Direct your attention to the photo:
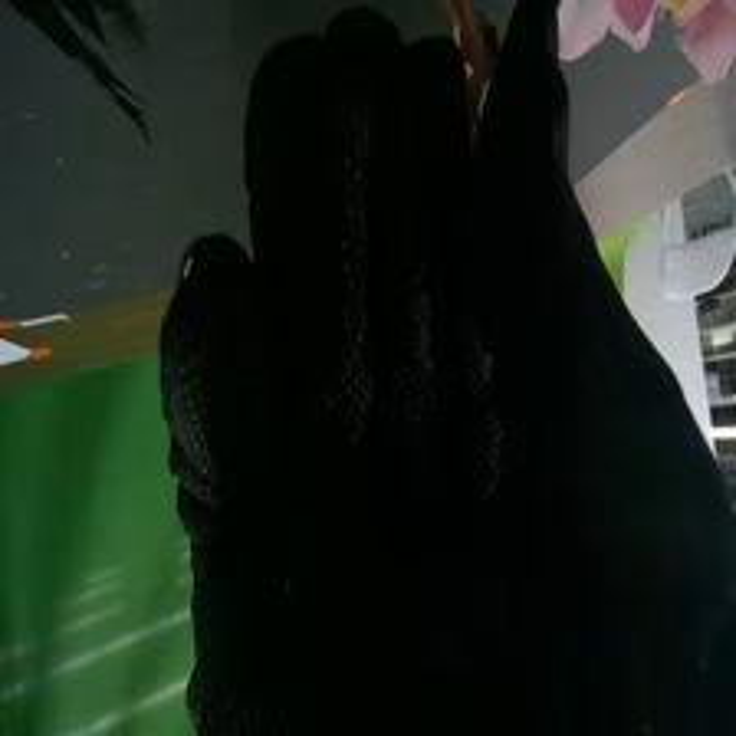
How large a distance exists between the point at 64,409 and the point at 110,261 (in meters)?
1.053

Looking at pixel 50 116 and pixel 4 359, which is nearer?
pixel 50 116

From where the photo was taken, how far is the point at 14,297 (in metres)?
0.206

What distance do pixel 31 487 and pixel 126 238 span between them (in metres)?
1.124

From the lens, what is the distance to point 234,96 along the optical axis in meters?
0.144

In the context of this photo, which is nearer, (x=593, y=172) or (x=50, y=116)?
(x=50, y=116)

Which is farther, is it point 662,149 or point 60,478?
point 60,478

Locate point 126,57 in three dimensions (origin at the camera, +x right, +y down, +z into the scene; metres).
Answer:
(-0.079, -0.056, 0.119)

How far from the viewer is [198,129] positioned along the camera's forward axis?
0.152m

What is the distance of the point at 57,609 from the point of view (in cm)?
98.7

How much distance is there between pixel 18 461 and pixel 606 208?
1341 mm

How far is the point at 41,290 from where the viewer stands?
21.1cm

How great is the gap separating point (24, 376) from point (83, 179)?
24.0 centimetres

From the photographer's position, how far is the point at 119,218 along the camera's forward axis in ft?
0.595

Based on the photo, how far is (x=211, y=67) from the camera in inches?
5.14

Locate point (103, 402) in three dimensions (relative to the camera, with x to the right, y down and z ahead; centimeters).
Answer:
(-74.2, 5.7, 101.9)

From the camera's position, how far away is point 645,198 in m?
0.413
